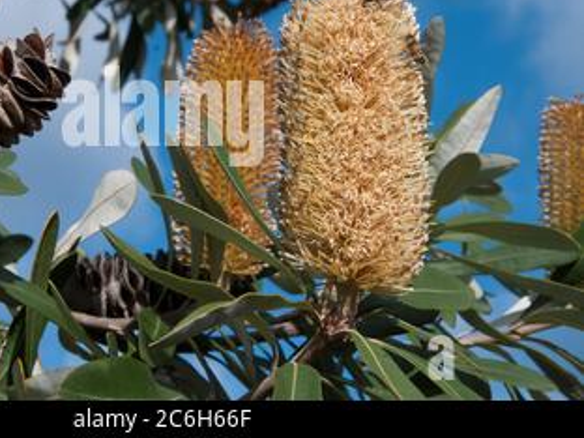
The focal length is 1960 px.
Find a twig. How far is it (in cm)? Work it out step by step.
Position in the image: (510, 334)
Edge pixels: (459, 341), (551, 326)
Apparent size = sqrt((551 - 459)^2 + (341 - 326)^2) = 93 px
Actual size: about 4.5 cm
Depth = focal length * actual size / apparent size = 1960 * 4.5 / 93 = 94.8 cm
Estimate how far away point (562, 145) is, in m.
0.97
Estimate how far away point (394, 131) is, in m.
0.85
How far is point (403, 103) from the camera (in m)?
0.86
